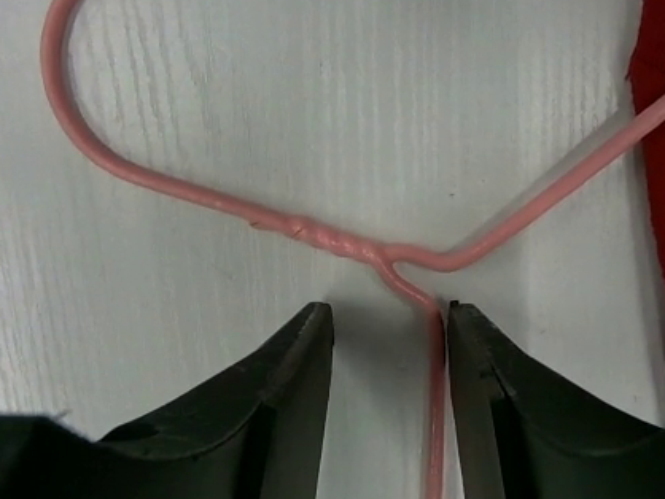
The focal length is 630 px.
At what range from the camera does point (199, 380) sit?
0.529 ft

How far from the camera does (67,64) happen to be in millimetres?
147

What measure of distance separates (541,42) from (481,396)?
8.5cm

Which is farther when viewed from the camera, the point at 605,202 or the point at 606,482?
the point at 605,202

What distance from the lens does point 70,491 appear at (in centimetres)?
4.2

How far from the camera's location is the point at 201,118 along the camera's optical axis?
147 mm

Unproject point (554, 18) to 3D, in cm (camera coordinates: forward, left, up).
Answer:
(13.5, -5.0, 5.2)

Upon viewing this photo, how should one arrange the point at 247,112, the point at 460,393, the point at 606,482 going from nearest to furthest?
1. the point at 606,482
2. the point at 460,393
3. the point at 247,112

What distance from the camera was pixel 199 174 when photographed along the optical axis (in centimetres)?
15.0

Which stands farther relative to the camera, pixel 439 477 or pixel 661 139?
pixel 439 477

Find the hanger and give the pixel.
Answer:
(322, 235)

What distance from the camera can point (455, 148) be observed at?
5.65 inches

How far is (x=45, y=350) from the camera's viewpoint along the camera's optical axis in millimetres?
163

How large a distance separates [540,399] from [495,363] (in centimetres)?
1.6

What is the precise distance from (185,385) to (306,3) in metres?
0.097

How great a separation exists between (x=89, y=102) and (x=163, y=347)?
0.200ft

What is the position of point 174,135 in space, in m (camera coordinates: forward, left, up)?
(0.148, 0.036, 0.027)

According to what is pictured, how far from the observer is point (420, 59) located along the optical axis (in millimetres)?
140
